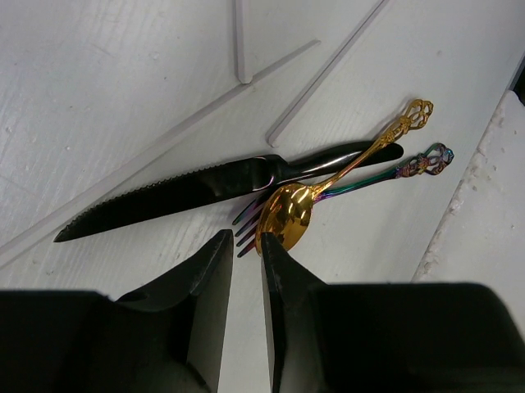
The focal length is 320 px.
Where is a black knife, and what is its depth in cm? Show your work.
Position in the image: (239, 178)
Opposite edges: (72, 221), (371, 144)
Size in the image = √((371 - 72)² + (221 - 144)²) = 309 px
True size ≈ 17.9 cm
Depth = focal length · true size / size in the image = 320 · 17.9 / 309 = 18.5 cm
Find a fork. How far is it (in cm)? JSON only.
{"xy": [431, 163], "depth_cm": 25.1}
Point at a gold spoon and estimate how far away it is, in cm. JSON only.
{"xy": [287, 212], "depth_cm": 18.2}
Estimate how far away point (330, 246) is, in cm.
22.4
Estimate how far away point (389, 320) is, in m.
0.032
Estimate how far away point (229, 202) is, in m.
0.180
